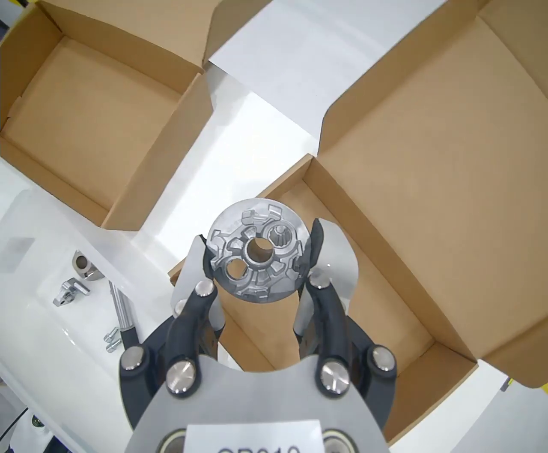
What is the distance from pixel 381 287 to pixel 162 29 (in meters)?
0.456

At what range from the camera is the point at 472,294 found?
21.3 cm

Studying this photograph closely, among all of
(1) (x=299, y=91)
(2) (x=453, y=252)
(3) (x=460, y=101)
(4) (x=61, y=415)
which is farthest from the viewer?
(1) (x=299, y=91)

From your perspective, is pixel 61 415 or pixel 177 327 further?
pixel 61 415

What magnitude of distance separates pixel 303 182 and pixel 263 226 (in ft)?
0.635

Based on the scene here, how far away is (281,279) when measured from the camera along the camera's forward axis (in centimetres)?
11.2

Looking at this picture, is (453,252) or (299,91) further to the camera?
(299,91)

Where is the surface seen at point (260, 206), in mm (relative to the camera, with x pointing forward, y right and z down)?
(113, -5, -9)

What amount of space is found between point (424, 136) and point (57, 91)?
1.708ft

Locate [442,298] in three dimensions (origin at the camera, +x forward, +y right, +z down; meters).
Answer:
(0.223, 0.197, 0.087)

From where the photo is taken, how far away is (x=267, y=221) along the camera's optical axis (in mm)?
112

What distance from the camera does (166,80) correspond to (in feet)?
0.946

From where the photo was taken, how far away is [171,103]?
0.299 metres

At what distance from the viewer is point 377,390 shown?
0.199 feet

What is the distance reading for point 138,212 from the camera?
263 millimetres

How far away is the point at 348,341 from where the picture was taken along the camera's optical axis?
0.067m

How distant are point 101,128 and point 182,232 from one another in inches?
8.01

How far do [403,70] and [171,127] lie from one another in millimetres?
242

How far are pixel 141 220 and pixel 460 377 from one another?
0.451 m

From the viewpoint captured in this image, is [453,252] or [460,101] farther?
[453,252]

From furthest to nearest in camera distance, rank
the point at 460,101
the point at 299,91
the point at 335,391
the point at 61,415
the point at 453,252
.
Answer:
the point at 299,91
the point at 61,415
the point at 453,252
the point at 460,101
the point at 335,391

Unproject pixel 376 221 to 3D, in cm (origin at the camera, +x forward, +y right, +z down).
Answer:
(22.9, 12.1, 0.0)

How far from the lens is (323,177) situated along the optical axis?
0.245m
